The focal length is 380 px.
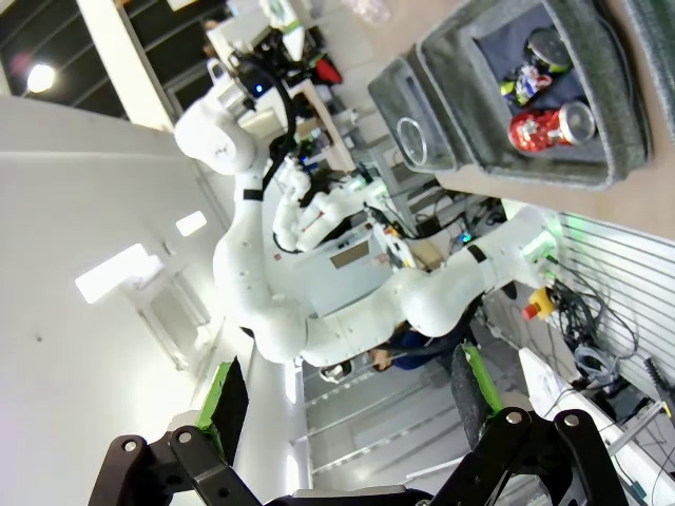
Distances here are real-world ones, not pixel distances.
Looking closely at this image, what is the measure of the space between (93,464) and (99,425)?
24.0 centimetres

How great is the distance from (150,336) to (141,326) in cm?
9.6

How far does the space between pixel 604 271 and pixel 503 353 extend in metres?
3.923

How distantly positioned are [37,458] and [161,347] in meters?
1.371

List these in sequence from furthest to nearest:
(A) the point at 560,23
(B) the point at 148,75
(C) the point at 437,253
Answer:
(B) the point at 148,75 → (C) the point at 437,253 → (A) the point at 560,23

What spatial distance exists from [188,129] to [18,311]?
5.206 ft

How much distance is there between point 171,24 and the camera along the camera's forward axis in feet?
16.461

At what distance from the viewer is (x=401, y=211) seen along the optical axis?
7.332ft

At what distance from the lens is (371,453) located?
3.439 metres

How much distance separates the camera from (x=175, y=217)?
407.1cm

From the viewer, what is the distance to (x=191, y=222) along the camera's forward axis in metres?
4.455

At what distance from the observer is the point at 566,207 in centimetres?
48.7

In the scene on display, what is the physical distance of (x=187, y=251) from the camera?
3.878 meters

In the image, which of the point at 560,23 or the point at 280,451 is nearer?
the point at 560,23

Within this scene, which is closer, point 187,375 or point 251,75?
point 251,75

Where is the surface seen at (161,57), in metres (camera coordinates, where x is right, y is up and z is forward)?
(-2.794, 3.289, 5.150)

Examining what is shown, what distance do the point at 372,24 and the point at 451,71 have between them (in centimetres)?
38.9

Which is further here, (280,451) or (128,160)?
(128,160)

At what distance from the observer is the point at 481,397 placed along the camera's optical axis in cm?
10.7

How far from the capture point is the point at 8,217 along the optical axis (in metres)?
1.626

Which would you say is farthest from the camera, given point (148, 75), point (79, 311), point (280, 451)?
point (148, 75)

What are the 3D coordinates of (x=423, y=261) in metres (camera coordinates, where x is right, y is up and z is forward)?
(0.588, 0.000, 2.545)

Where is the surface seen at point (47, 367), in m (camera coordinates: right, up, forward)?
(-1.431, -0.524, 1.486)
